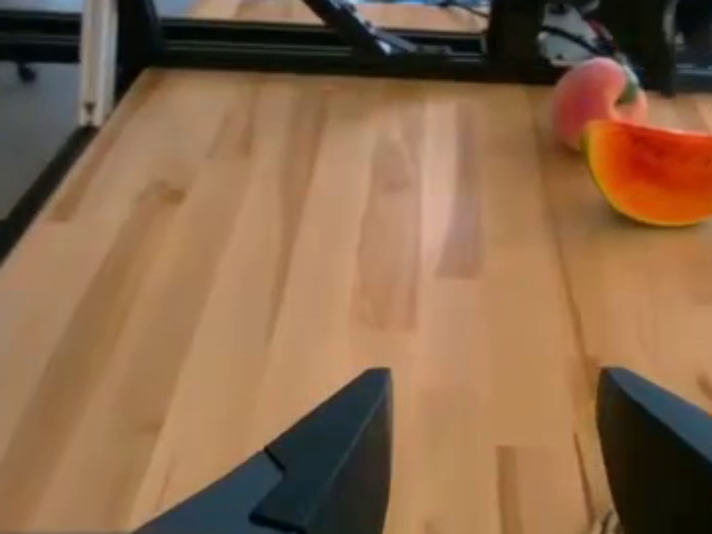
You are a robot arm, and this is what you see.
the point at x=482, y=378 vs the point at x=429, y=274, which is further away
point at x=429, y=274
What's the 3D distance the point at x=72, y=525 to the point at x=352, y=312, in cm? Leave out the unit.
18.5
Order the point at x=326, y=12 and the point at x=4, y=185 by distance to the camera: which is closest?
point at x=326, y=12
The point at x=72, y=525 or the point at x=352, y=312: which one is farther away from the camera?
point at x=352, y=312
